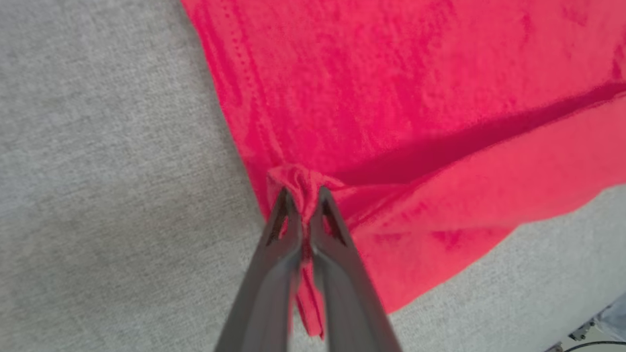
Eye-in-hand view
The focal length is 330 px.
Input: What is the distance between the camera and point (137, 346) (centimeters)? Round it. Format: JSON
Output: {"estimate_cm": 12}
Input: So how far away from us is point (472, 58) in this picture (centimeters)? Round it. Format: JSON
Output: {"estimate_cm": 14}
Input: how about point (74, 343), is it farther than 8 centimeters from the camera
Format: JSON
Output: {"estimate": true}
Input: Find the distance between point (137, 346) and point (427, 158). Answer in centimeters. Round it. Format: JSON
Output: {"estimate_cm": 13}
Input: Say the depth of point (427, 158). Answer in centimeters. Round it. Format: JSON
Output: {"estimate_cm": 14}
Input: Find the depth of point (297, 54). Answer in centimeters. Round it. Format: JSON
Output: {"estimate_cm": 12}
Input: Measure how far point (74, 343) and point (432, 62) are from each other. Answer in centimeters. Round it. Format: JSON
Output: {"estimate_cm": 17}
